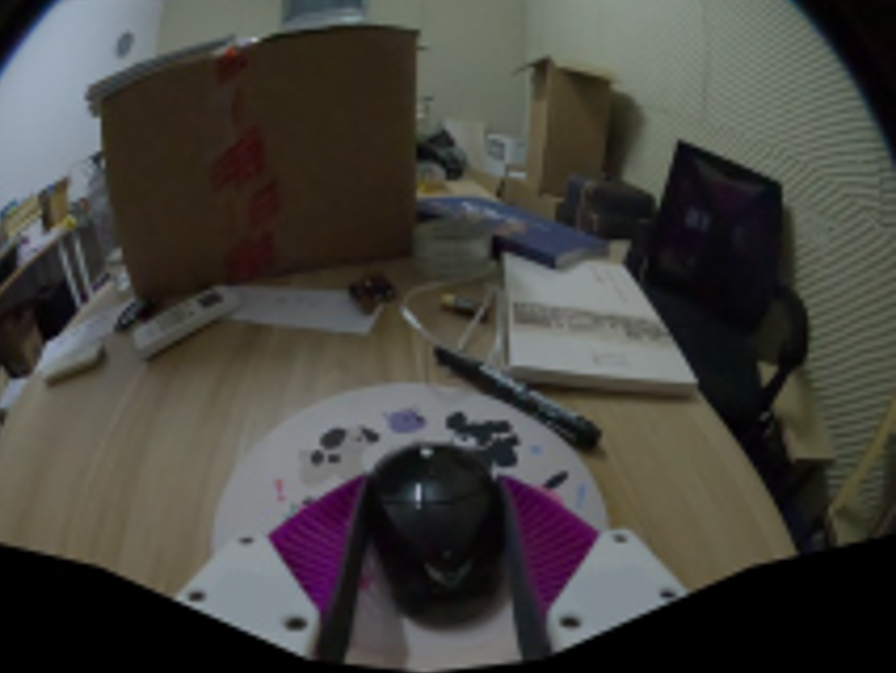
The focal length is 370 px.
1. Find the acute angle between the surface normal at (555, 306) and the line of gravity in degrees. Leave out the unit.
3
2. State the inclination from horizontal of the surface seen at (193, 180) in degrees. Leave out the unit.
88
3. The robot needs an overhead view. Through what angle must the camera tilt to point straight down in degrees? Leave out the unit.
56
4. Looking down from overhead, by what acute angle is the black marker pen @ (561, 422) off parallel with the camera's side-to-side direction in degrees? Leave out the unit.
41
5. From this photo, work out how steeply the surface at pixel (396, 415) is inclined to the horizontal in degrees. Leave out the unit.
0
